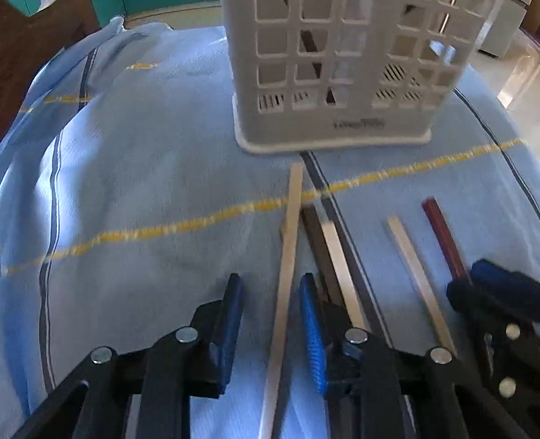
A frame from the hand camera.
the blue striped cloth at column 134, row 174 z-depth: 15 centimeters
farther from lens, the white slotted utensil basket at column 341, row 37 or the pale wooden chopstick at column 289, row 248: the pale wooden chopstick
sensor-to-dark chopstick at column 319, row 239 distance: 14 centimeters
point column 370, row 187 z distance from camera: 15 centimeters
